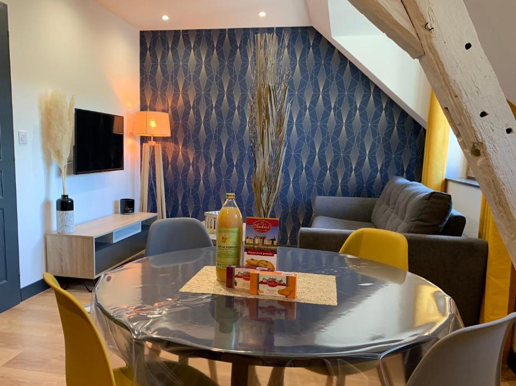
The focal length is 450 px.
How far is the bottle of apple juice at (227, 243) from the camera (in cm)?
151.9
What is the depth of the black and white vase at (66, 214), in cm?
373.0
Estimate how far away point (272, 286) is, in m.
1.418
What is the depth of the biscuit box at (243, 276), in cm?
146.8
